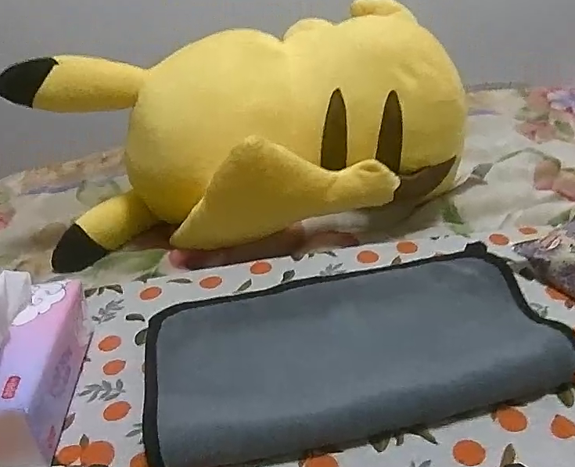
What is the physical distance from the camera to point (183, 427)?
0.334 meters

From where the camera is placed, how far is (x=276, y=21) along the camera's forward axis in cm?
158.4

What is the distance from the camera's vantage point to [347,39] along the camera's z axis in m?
0.621

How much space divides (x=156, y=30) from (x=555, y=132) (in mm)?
1113

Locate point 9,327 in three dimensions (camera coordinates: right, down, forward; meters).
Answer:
(-0.202, 0.061, 0.385)

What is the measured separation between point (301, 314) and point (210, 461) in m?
0.160

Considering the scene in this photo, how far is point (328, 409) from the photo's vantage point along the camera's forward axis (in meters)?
0.343

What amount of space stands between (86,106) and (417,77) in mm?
351

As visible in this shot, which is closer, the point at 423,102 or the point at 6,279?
the point at 6,279

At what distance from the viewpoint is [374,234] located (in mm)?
626

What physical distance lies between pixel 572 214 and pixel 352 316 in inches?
13.68

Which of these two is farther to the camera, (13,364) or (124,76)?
(124,76)

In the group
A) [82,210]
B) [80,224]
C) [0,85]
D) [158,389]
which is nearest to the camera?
[158,389]

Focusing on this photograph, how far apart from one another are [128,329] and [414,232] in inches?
12.65

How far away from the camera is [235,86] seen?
58.7 cm

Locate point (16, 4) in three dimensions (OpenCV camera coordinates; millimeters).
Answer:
(-755, -675, 1433)

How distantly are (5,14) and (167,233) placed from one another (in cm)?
119.9

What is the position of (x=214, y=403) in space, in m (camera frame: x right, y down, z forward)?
(-0.047, 0.107, 0.358)

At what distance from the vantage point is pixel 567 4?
1.635 m

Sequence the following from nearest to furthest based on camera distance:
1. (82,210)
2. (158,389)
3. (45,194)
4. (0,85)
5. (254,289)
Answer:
(158,389), (254,289), (0,85), (82,210), (45,194)

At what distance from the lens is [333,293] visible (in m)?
0.480

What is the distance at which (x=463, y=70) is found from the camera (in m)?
1.712
